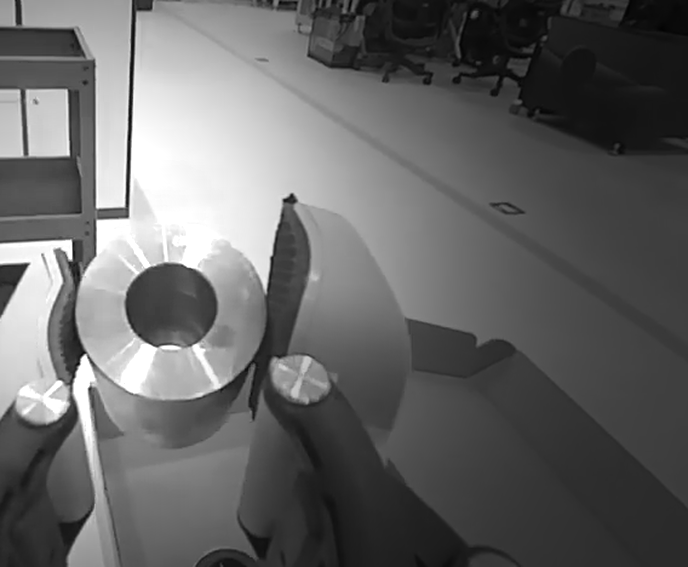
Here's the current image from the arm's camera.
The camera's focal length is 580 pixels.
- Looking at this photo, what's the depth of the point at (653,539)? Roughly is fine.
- 0.5 m.
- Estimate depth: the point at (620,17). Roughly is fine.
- 3.4 m.
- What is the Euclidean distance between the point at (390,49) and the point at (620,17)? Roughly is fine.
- 1.4 m.
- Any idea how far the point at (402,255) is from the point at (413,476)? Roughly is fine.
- 1.6 m.
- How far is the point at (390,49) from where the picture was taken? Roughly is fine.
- 4.1 m.
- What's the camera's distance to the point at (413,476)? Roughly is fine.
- 0.5 m.
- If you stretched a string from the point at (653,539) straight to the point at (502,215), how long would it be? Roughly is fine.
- 2.0 m.
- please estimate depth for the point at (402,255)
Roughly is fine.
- 2.0 m.
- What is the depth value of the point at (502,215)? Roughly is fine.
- 2.4 m.
